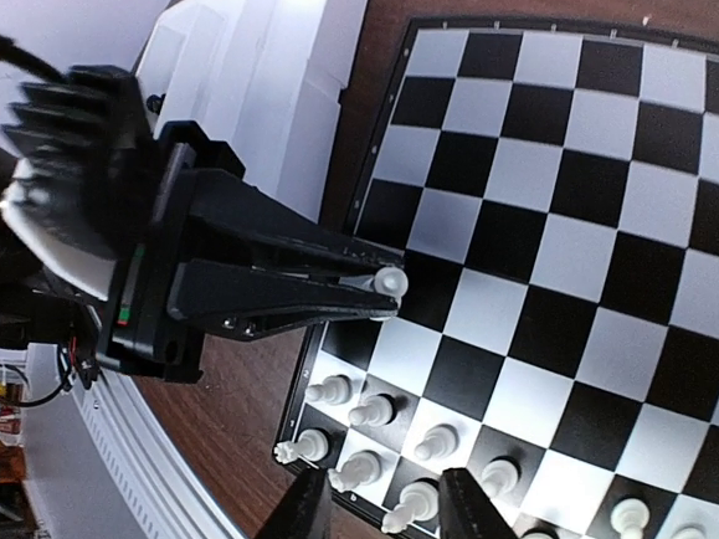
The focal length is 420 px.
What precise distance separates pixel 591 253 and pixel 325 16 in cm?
20.9

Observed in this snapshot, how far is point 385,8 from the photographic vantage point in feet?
0.842

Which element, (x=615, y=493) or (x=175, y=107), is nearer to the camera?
(x=615, y=493)

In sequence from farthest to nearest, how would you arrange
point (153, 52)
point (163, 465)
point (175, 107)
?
point (153, 52) > point (175, 107) > point (163, 465)

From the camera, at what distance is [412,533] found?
18.0 centimetres

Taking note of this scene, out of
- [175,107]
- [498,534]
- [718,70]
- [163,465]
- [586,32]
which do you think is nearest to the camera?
[498,534]

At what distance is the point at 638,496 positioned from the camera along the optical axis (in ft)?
0.422

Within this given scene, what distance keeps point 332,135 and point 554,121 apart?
13.8cm

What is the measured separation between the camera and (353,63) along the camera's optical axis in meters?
0.264

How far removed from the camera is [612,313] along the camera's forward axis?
148 millimetres

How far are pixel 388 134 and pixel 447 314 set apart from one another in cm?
10.2

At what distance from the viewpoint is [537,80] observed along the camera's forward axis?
0.178 metres

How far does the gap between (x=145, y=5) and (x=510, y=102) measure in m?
0.564

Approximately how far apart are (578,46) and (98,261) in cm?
22.7

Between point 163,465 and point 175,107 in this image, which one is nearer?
point 163,465

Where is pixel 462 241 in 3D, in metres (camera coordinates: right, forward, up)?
(0.047, 0.189, 0.013)

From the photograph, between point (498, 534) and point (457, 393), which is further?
point (457, 393)

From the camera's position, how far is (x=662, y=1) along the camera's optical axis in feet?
0.510

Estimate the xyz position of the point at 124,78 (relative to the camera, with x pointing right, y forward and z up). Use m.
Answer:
(-0.051, 0.075, 0.040)

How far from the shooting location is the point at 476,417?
0.173 metres

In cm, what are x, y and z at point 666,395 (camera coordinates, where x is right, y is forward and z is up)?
(12.1, 13.1, -5.1)

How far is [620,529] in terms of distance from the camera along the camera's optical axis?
12.5 cm

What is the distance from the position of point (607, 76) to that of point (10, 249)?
284 millimetres
